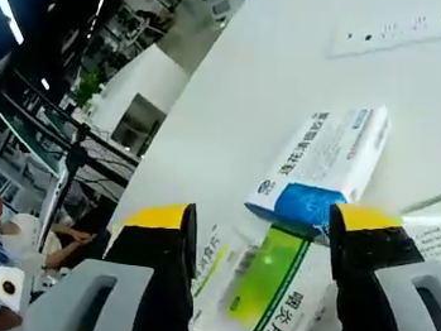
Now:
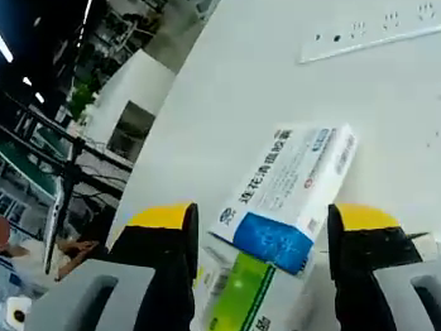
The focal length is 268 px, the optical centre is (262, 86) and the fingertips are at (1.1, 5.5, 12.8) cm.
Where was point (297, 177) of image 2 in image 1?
[339, 150]
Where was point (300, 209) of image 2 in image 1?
[343, 178]
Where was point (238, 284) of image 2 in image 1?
[267, 260]
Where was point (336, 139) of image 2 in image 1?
[374, 119]
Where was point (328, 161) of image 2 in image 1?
[367, 137]
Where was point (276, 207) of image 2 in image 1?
[320, 176]
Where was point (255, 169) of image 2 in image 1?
[293, 146]
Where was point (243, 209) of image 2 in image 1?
[283, 180]
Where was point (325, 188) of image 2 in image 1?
[365, 161]
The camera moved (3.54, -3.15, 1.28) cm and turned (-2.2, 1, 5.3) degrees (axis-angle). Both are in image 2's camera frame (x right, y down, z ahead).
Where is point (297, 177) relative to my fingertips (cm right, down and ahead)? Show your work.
Same point in image 1: (339, 150)
Lens distortion: small
With the camera's turn undone = (339, 150) rotated by (2.2, -1, -5.3) degrees = (338, 132)
Shift in y = 132 - 177 = -45 px
Pixels from centre = 132 - 86 = 46 px
Depth = (focal length * move down - pixels from centre * move ahead) / shift = (268 * (-3.15) - 46 * 1.28) / (-45) = (-844.2 - 58.88) / (-45) = -903.08 / (-45) = 20.1 cm
Right of the camera: about 2.8 cm
Down from the camera: about 7.1 cm
From the fingertips = (right, down, depth) - fingertips = (2.8, 7.1, 20.1) - (1.1, 5.5, 12.8) = (1.7, 1.6, 7.3) cm
Between the fingers? no
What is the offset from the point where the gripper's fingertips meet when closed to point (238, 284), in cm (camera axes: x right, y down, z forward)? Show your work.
Same point in image 1: (267, 260)
Lens distortion: too large to triangulate
Estimated depth: about 18.4 cm
Right of the camera: about -2.1 cm
Down from the camera: about 17.1 cm
From the fingertips = (right, down, depth) - fingertips = (-2.1, 17.1, 18.4) - (1.1, 5.5, 12.8) = (-3.2, 11.6, 5.6) cm
Between the fingers? no
